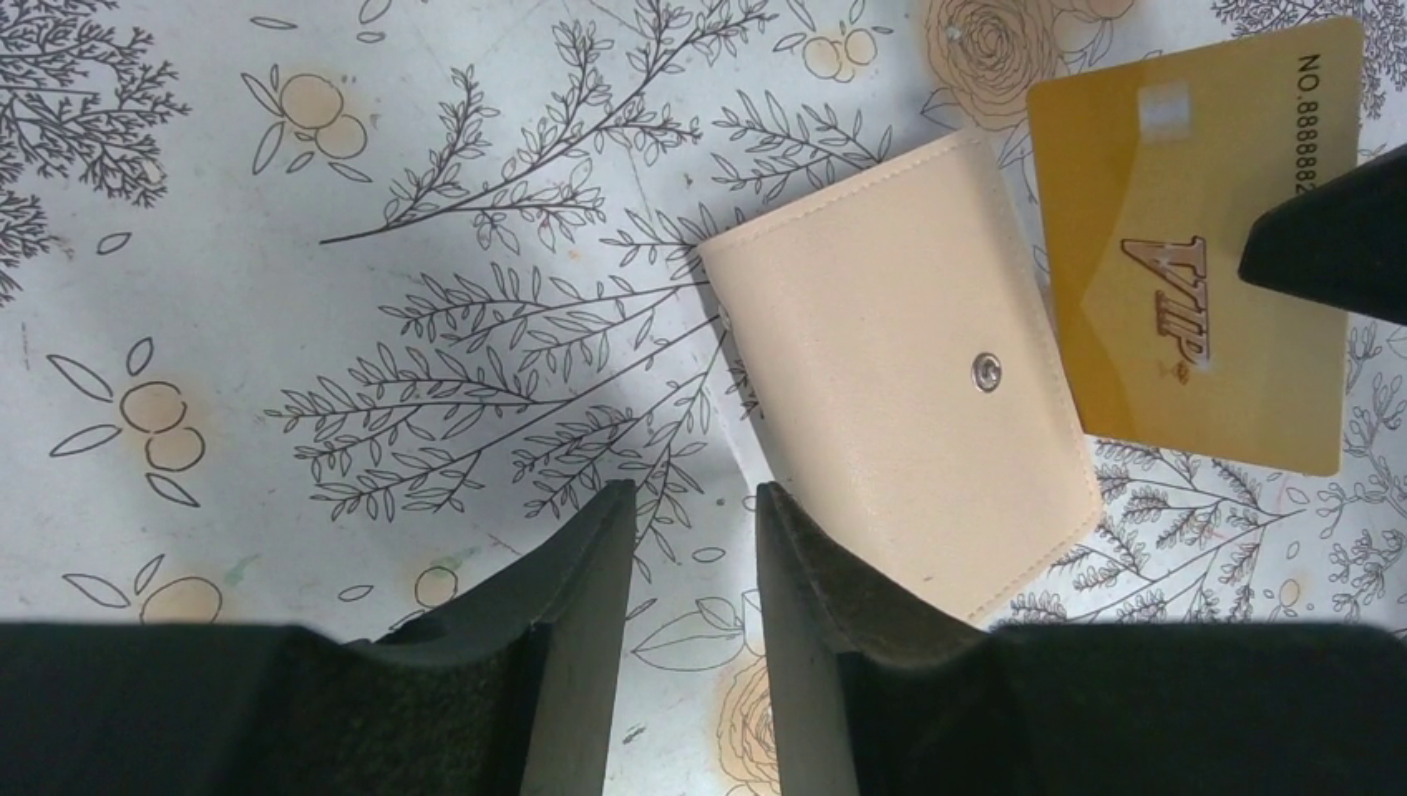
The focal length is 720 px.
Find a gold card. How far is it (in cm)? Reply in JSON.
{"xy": [1185, 140], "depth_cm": 13.0}
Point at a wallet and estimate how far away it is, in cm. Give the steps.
Location: (876, 291)
Edge pixels: (842, 183), (986, 614)
Size in the image = sqrt((986 - 842)^2 + (614 - 183)^2) = 454 px
Physical size: about 10.3 cm
Depth = focal length * physical size / size in the image = 720 * 10.3 / 454 = 16.3 cm
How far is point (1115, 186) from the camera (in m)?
0.143
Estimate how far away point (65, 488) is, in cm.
12.1
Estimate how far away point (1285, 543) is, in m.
0.221
